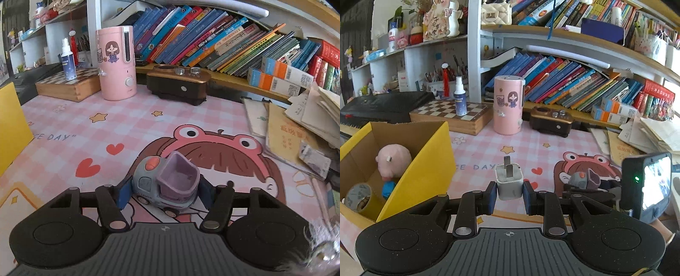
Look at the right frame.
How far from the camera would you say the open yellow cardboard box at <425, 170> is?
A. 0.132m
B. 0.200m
B
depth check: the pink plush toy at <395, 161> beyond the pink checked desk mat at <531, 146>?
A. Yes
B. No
B
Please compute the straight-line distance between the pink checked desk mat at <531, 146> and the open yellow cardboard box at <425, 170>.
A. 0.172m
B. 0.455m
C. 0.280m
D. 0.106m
C
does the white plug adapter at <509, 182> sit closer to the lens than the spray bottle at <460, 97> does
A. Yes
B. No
A
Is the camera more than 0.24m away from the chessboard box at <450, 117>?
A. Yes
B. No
A
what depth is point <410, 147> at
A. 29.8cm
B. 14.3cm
A
